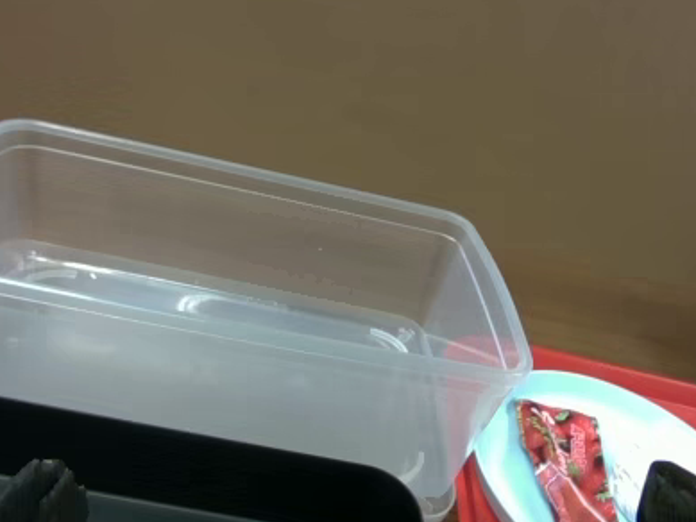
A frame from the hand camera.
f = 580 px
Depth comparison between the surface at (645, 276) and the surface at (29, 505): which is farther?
the surface at (645, 276)
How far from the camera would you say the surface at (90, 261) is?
approx. 0.420 metres
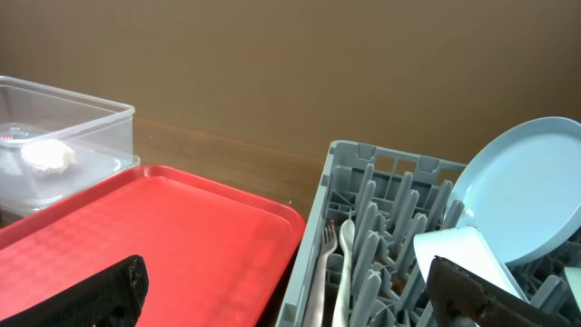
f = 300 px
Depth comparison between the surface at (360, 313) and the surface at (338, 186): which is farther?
the surface at (338, 186)
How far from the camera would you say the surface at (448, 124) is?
approx. 0.534 metres
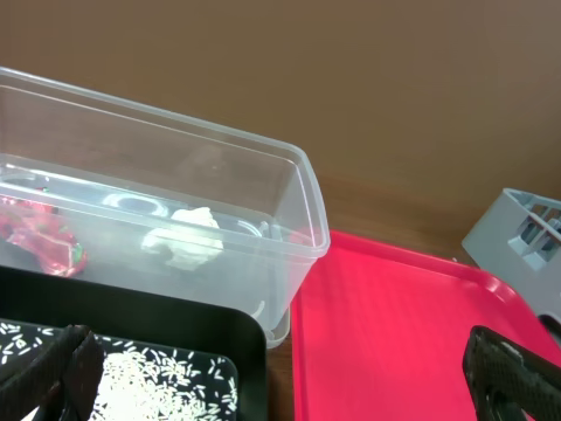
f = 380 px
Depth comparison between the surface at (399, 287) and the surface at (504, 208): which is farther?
the surface at (504, 208)
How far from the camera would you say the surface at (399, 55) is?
approx. 0.557 metres
